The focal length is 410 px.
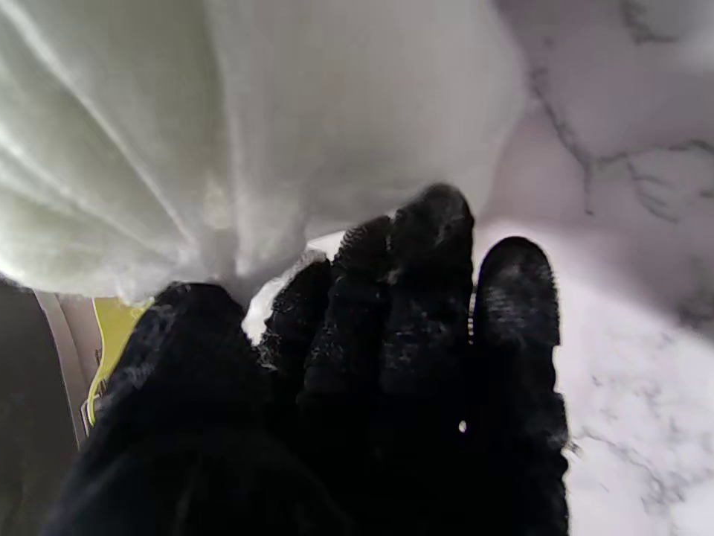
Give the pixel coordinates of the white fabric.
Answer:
(217, 148)

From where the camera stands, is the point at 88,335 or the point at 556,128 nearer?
the point at 556,128

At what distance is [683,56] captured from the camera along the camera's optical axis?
0.345ft

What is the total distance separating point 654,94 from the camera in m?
0.113

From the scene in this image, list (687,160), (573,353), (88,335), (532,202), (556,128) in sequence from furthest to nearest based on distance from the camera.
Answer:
1. (88,335)
2. (573,353)
3. (532,202)
4. (556,128)
5. (687,160)

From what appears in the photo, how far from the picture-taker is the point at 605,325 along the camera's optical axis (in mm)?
159

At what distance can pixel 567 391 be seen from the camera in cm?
19.2

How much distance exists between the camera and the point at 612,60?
0.117 metres

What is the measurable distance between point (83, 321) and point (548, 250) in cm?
79.5

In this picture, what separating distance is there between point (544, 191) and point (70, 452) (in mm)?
662

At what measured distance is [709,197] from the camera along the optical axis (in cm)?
11.5

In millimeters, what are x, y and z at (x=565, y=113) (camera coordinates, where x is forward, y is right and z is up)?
(133, 63, 47)

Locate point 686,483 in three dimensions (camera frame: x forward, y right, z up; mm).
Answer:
(166, 127, -83)

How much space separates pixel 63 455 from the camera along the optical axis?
0.517 m

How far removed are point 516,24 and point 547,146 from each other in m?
0.038

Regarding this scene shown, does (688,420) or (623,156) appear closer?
(623,156)

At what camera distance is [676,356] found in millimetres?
144

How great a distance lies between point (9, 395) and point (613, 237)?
0.797 metres
